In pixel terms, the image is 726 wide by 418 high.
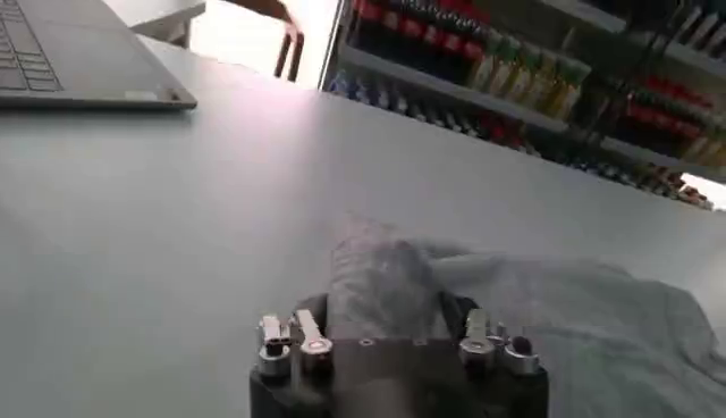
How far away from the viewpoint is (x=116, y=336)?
0.17 meters

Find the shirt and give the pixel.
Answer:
(591, 324)

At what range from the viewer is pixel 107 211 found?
9.09 inches

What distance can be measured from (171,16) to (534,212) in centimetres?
66.9

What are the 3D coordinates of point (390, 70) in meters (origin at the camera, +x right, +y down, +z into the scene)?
(0.088, -0.471, 1.234)

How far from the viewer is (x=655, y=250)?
1.567 ft

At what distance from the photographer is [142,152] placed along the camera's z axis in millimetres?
293

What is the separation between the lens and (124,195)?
0.25 m

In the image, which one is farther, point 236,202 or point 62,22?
point 62,22

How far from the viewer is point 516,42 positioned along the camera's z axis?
124.9 cm

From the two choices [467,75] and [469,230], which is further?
[467,75]

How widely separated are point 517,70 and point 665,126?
0.67 meters

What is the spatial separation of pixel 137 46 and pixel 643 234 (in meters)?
0.69

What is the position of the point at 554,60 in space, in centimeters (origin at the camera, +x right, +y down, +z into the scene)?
(65.4, -52.6, 128.0)

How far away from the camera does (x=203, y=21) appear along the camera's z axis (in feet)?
5.44

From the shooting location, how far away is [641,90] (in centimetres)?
136.7

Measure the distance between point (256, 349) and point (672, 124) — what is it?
5.902ft

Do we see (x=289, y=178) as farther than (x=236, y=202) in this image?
Yes
